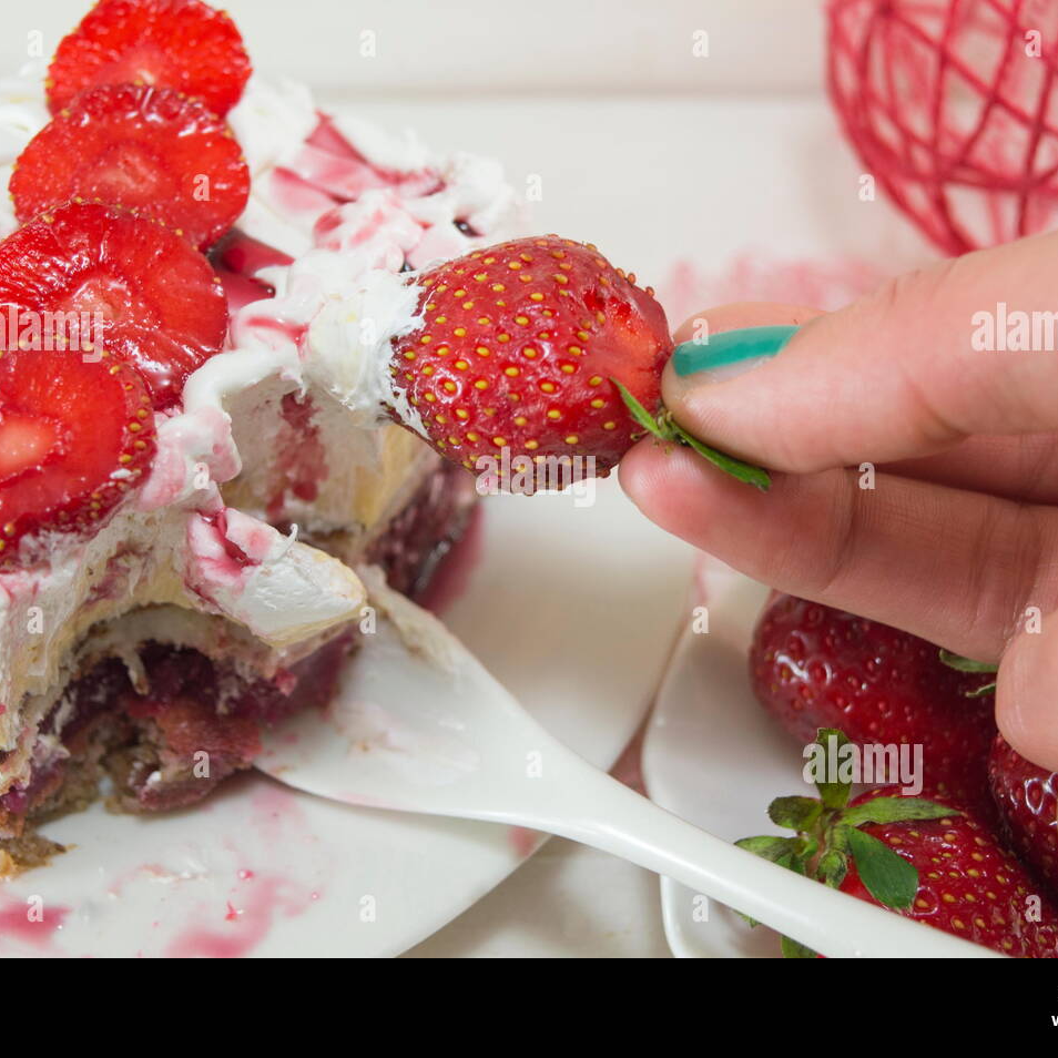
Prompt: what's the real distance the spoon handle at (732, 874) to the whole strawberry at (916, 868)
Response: Around 2.2 cm

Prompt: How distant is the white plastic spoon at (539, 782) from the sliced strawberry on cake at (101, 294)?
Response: Around 7.7 cm

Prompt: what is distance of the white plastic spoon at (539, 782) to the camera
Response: Around 25.7 cm

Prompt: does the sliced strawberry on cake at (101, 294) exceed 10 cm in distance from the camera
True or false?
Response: True

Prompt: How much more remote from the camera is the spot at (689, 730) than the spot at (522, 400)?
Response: Around 4.3 cm

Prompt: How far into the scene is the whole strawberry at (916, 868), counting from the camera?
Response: Around 24.2 cm

